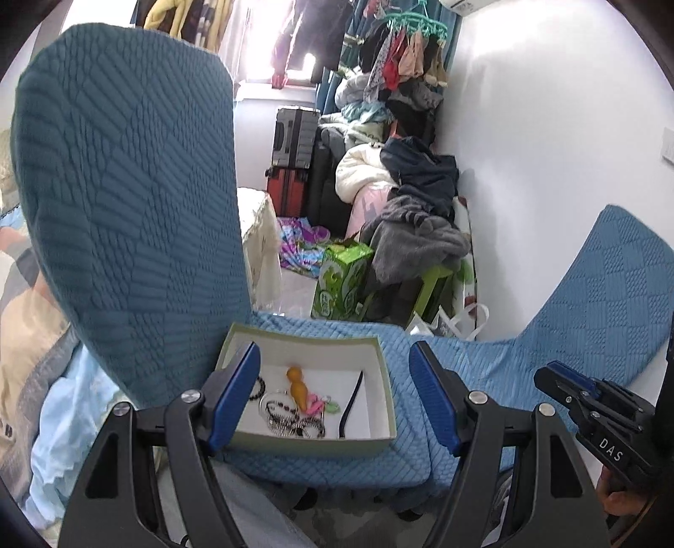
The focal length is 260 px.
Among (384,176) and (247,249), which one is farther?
(384,176)

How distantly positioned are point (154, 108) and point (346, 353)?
17.12 inches

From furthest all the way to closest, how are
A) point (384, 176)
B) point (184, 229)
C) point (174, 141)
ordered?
point (384, 176) → point (184, 229) → point (174, 141)

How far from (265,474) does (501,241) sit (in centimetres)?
101.1

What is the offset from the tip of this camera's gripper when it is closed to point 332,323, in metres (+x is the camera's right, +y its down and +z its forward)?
(-0.003, 0.067, 0.445)

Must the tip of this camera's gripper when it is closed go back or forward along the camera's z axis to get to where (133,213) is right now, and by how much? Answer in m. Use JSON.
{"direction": "forward", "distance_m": 0.035}

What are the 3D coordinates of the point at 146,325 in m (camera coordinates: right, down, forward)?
(-0.174, 0.044, 0.192)

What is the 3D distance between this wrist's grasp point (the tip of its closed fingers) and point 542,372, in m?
0.164

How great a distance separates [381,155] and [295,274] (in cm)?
75.5

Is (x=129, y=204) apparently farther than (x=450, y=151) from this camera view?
No

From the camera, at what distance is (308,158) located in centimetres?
149.0

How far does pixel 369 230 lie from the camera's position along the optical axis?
1.047 meters

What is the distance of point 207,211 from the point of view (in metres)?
0.311

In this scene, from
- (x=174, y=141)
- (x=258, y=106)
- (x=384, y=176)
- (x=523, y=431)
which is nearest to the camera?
(x=523, y=431)

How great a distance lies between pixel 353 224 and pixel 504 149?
82.9 cm

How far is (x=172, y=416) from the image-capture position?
0.062 meters

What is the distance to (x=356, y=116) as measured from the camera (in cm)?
137.3

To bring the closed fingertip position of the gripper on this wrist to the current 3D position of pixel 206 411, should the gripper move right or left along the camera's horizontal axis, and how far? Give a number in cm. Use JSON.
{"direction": "left", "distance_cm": 4.2}

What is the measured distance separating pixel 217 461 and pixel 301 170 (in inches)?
62.12

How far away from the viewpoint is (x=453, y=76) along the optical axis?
1.126m

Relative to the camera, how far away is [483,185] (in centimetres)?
94.9

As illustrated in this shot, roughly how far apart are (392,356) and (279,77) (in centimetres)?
195.2

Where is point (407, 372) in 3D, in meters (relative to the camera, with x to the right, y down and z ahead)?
(0.151, 0.190, 0.488)

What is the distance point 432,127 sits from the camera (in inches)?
51.56

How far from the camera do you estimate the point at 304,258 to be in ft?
4.674

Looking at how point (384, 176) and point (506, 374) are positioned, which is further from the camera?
point (384, 176)

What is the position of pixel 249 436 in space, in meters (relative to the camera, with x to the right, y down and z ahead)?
(-0.103, 0.193, 0.262)
